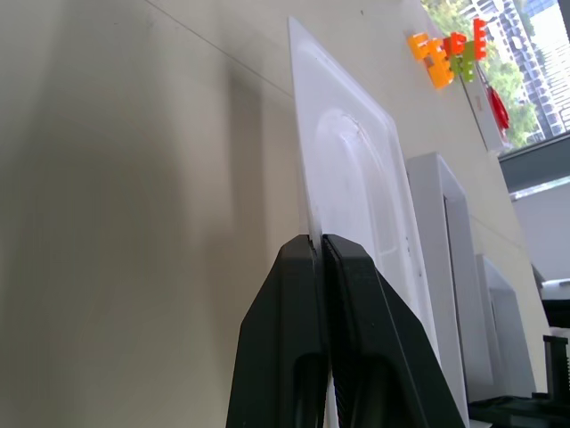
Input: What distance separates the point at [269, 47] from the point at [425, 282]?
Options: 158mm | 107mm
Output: 158mm
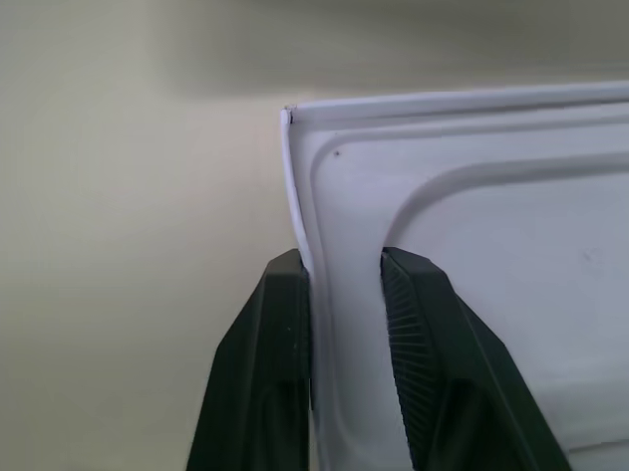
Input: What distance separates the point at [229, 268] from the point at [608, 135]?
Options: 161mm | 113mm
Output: 113mm
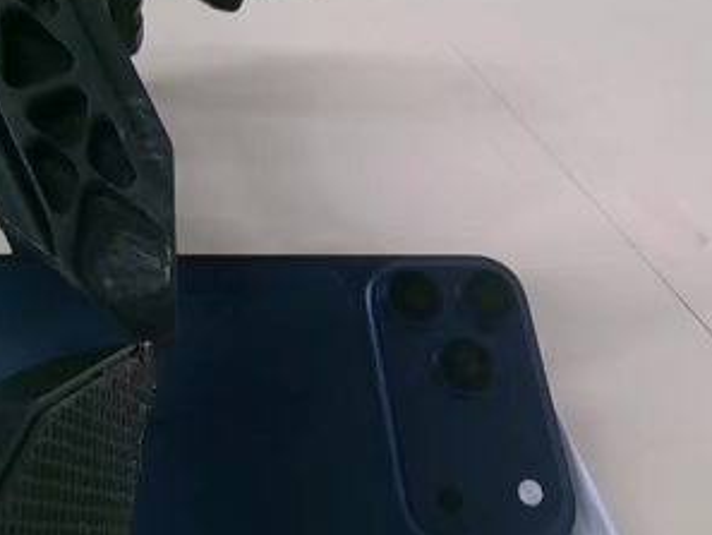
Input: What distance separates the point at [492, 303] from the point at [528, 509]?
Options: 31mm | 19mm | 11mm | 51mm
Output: 51mm
